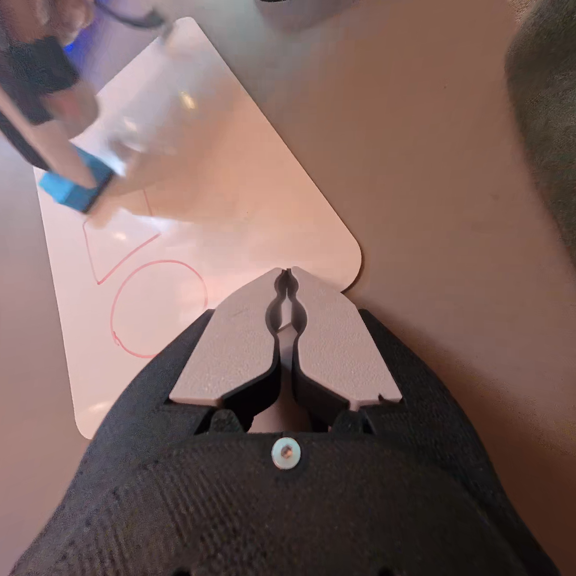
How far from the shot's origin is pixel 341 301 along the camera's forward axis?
10.1cm

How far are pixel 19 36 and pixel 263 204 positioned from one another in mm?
164

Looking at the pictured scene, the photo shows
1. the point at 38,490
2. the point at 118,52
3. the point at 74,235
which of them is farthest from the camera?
the point at 118,52

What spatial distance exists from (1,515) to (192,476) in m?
0.27

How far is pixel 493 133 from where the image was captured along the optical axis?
0.433ft

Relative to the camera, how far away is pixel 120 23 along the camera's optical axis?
0.915 ft

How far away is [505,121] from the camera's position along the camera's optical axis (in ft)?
0.43

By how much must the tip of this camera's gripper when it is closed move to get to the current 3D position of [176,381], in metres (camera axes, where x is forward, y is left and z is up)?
(-0.076, 0.031, -0.035)

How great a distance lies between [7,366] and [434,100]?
38.9 cm

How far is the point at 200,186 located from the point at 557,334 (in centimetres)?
22.7

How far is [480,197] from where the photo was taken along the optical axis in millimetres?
127

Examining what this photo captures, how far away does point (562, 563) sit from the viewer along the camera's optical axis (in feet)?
0.30

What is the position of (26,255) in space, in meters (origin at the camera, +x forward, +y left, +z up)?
(0.241, 0.260, 0.032)

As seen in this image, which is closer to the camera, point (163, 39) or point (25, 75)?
point (25, 75)

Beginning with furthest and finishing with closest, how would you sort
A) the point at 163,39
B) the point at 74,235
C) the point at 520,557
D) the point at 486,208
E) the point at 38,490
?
the point at 163,39 > the point at 74,235 > the point at 38,490 > the point at 486,208 > the point at 520,557

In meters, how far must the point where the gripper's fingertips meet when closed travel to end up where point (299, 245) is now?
0.02

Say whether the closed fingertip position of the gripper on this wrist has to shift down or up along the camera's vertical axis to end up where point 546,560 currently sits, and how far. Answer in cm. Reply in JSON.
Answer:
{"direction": "down", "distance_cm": 5.4}

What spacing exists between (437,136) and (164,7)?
1.072ft

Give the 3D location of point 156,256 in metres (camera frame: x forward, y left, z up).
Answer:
(0.186, 0.101, 0.024)

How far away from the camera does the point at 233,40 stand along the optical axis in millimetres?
212

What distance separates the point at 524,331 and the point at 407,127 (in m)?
0.13

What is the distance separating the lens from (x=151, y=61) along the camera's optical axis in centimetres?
24.4

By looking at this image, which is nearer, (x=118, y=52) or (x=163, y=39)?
(x=163, y=39)

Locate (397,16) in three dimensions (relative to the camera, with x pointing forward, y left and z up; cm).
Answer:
(16.6, -7.5, 18.7)

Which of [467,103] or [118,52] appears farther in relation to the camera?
[118,52]

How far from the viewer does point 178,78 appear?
0.737 feet

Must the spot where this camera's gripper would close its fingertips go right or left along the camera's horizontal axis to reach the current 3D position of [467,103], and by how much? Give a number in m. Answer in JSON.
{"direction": "right", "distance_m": 0.104}
